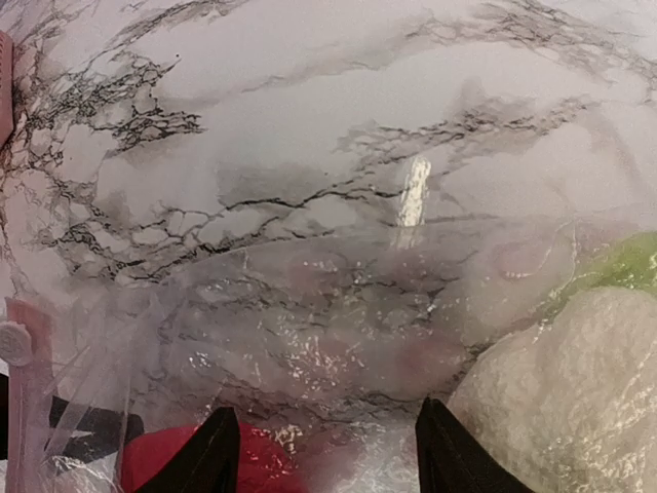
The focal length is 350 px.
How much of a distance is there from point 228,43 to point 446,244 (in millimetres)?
158

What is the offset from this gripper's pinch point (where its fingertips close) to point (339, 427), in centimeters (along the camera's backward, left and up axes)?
(-4.1, -0.5, -2.6)

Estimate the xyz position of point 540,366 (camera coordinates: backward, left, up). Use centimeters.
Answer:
(-7.9, -5.9, -3.3)

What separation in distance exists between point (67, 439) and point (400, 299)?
0.757ft

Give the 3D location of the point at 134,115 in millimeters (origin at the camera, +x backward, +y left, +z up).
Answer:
(-183, 112, 77)

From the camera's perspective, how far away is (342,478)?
131mm

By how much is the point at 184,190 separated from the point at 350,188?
0.272 feet

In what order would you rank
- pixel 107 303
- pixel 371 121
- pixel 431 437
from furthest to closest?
pixel 107 303, pixel 371 121, pixel 431 437

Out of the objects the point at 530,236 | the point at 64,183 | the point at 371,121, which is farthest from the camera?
the point at 64,183

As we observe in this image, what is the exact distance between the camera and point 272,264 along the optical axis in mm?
151

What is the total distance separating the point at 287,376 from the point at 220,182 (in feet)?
0.308

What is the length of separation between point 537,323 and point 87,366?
23.3 centimetres

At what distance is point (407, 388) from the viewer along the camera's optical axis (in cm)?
13.1

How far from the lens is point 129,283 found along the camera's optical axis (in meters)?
0.168

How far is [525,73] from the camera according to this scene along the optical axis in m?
0.135

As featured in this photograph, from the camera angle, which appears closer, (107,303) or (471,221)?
(471,221)

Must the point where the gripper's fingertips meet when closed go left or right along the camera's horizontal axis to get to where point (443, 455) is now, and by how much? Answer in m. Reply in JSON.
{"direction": "right", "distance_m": 0.027}

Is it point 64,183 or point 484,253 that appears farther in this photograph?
point 64,183

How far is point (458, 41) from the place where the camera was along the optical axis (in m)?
0.144

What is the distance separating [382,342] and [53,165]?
24.3 centimetres

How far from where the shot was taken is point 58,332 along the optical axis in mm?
178

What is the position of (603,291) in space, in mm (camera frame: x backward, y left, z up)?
(-79, -81, -14)

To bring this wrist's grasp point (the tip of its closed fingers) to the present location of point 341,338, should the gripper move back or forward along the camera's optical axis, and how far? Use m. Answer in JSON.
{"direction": "forward", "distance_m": 0.046}

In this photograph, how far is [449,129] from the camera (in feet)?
0.461

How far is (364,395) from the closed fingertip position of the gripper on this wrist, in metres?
0.045

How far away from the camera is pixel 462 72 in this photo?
142 mm
